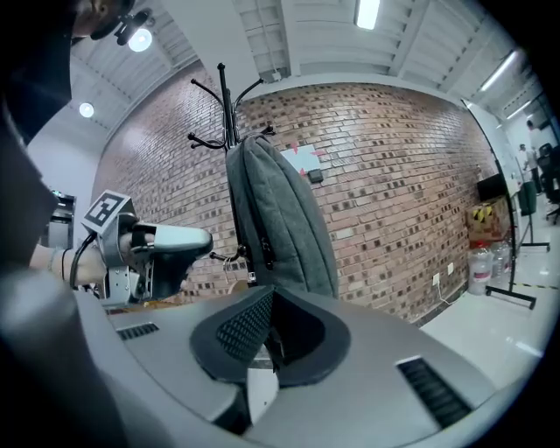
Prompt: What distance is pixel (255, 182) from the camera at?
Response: about 0.18 meters

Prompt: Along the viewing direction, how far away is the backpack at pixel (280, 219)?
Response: about 0.17 meters

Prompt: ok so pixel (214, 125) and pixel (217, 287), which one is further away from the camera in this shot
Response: pixel (214, 125)

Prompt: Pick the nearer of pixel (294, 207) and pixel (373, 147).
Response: pixel (294, 207)

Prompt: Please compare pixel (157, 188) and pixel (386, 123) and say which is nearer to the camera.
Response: pixel (386, 123)

